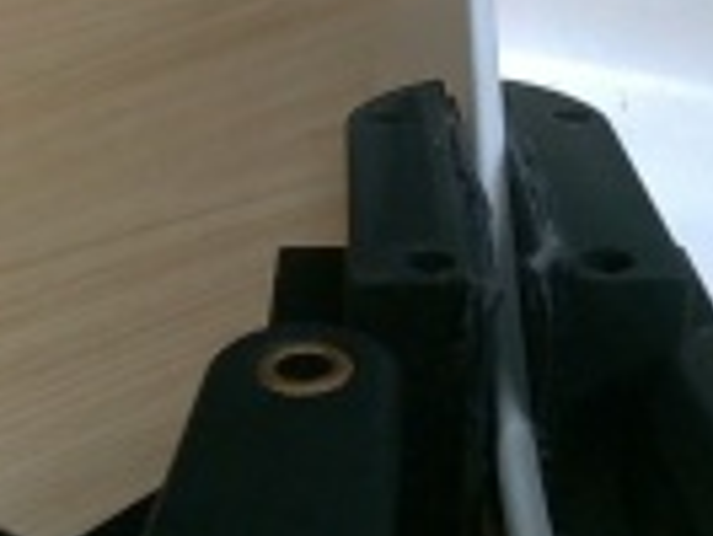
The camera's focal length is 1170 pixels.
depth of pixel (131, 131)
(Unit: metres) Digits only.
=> 0.290
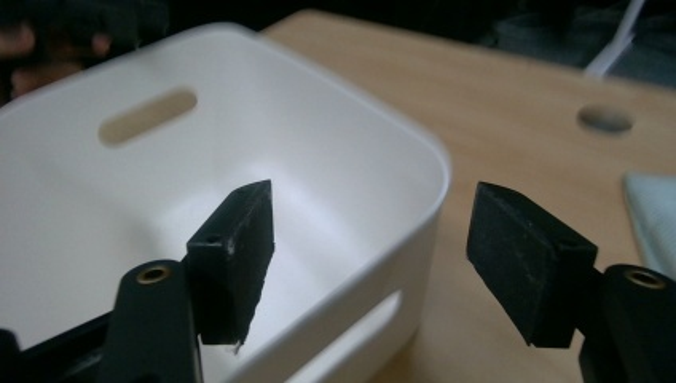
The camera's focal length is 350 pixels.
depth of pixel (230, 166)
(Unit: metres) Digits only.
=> 0.340
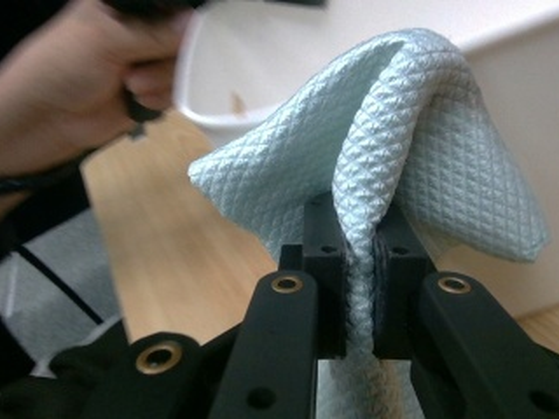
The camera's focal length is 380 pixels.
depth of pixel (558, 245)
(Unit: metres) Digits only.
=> 0.149
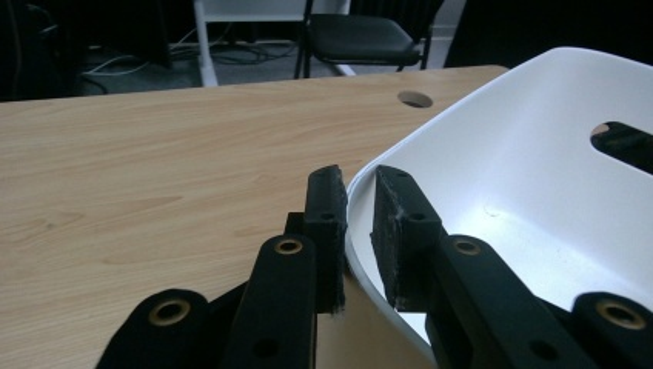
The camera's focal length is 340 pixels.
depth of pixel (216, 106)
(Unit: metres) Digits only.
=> 0.400
